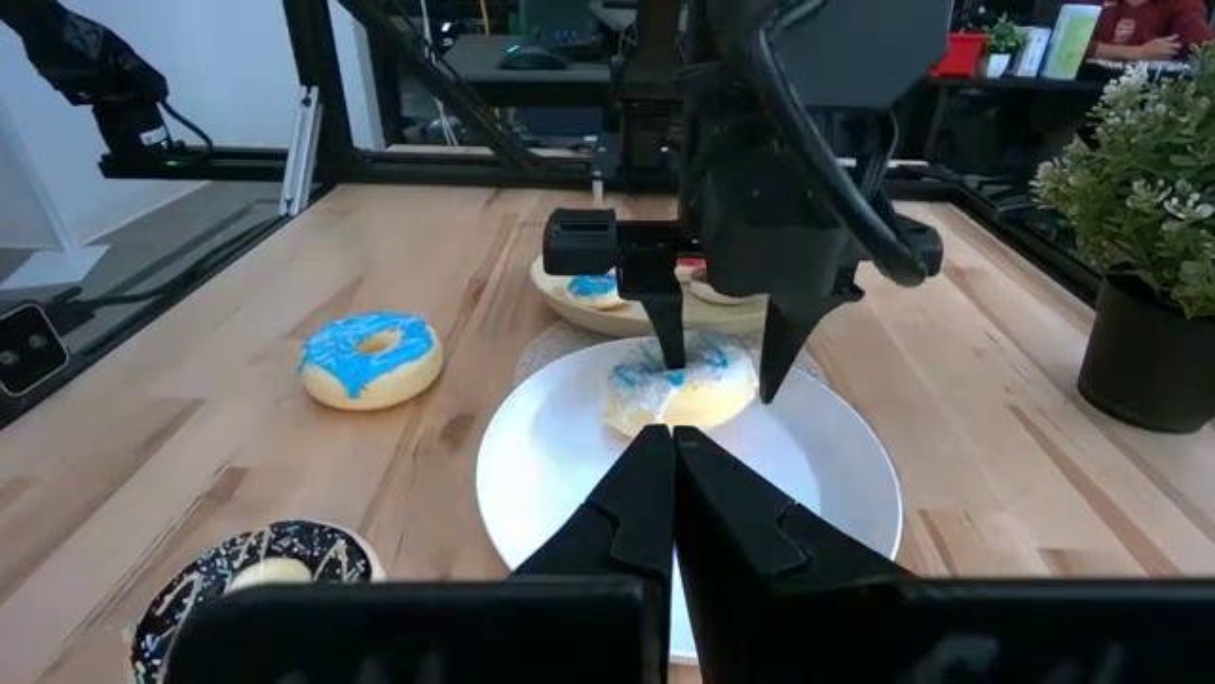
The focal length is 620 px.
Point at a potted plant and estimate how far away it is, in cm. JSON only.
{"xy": [1128, 187], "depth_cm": 31.7}
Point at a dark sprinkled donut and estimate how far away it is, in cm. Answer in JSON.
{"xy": [317, 544], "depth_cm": 24.1}
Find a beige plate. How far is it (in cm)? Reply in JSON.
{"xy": [621, 322], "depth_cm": 38.9}
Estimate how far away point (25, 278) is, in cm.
224.7
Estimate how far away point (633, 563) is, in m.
0.060
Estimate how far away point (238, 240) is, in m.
0.580
